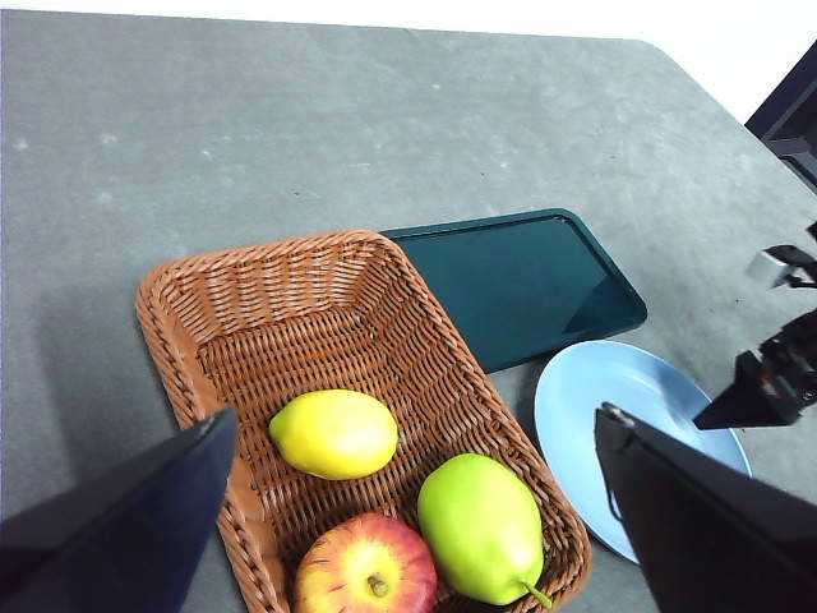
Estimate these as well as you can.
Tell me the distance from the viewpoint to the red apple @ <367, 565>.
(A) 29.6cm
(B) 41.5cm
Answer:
A
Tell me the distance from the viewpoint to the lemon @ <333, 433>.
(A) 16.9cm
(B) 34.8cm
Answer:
B
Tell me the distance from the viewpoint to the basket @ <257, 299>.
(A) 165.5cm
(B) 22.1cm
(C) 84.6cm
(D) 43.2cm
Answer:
D
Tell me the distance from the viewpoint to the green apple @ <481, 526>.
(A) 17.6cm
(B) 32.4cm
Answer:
B
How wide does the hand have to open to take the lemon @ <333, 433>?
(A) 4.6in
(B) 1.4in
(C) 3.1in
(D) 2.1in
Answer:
D
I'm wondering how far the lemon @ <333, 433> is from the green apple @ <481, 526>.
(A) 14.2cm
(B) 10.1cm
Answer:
B
